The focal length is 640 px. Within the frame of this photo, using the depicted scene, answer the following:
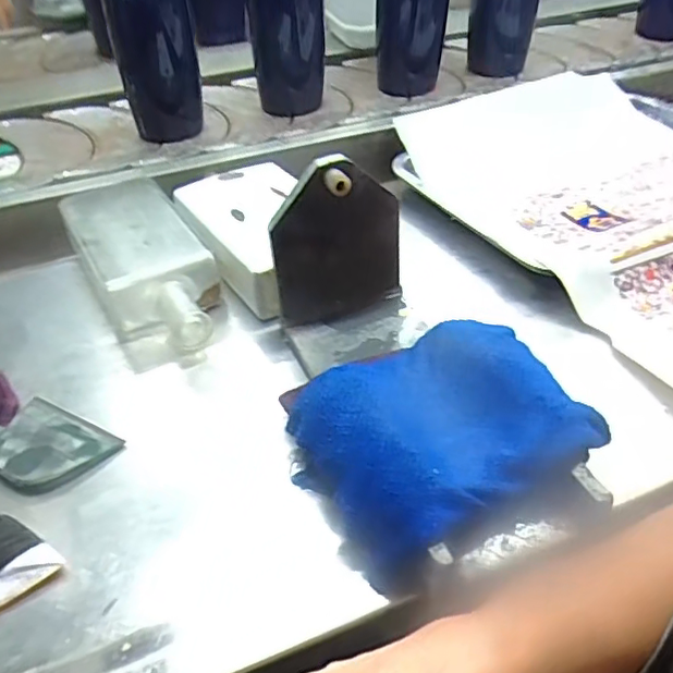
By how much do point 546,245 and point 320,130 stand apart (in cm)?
31.9

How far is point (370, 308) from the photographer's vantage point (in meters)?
0.492

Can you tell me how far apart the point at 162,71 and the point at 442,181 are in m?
0.451

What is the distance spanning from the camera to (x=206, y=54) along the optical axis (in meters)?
0.941

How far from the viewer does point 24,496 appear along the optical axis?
1.264 feet

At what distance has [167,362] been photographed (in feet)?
1.604

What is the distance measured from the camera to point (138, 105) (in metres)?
0.709

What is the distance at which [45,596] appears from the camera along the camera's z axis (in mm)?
340

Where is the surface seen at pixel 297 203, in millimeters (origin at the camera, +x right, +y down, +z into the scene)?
(-27, -94, 450)

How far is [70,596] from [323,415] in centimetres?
16.5

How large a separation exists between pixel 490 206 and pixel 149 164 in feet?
1.820

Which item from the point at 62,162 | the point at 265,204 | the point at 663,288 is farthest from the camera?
the point at 62,162

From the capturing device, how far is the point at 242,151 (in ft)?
2.289

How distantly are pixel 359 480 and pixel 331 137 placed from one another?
0.494 m

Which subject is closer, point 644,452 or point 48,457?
point 48,457

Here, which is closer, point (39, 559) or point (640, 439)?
point (39, 559)

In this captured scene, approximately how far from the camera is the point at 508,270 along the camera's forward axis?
0.530 metres

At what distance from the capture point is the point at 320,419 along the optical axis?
0.367 meters

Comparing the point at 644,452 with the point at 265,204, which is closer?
the point at 644,452

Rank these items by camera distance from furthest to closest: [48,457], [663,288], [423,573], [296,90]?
[296,90], [663,288], [48,457], [423,573]

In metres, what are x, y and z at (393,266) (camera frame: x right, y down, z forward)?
(0.044, -0.054, 0.491)

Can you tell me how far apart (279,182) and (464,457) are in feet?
1.150

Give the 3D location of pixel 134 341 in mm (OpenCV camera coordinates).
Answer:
(-158, 4, 502)
